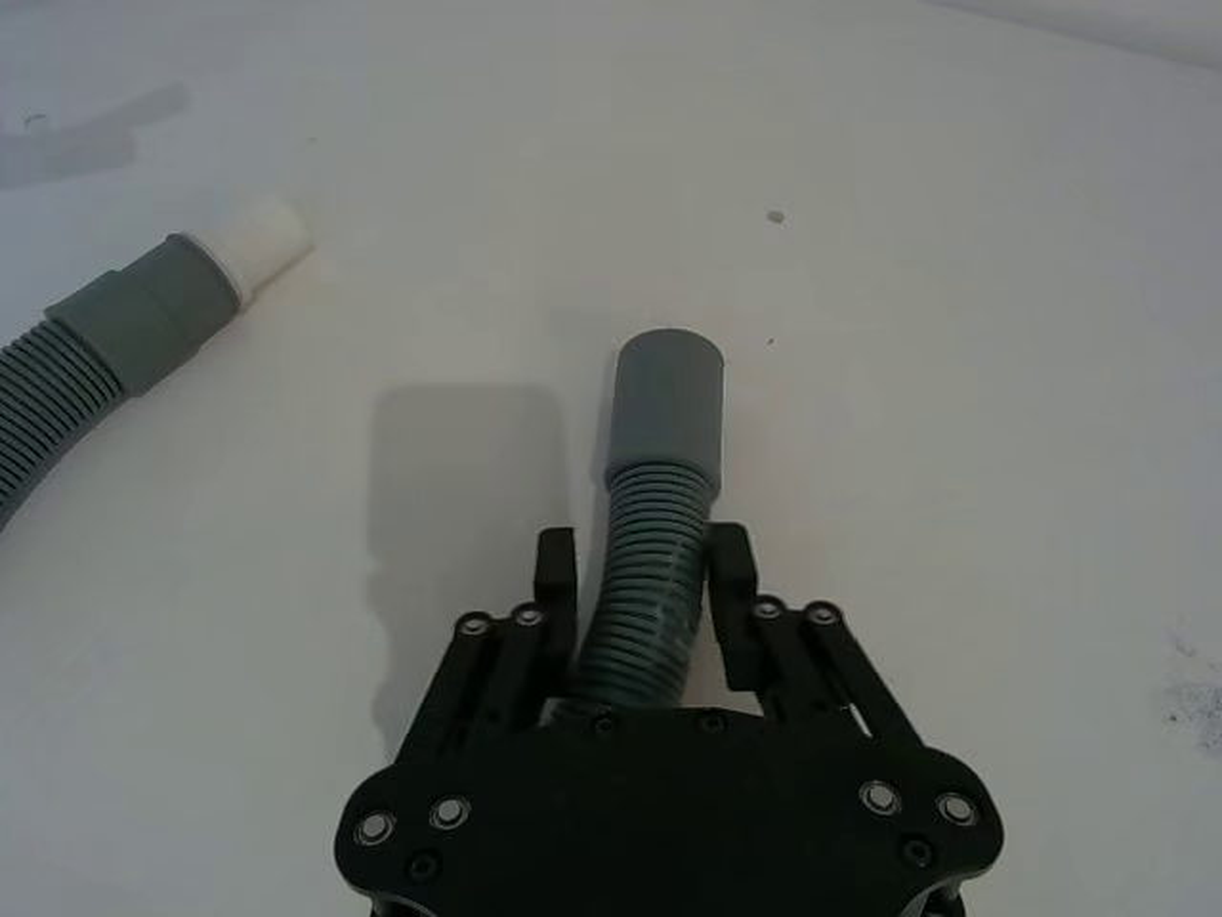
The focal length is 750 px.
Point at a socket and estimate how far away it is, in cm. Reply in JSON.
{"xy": [667, 404], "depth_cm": 18.2}
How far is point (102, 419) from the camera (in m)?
0.202
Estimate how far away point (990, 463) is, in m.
0.216
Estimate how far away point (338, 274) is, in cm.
23.7
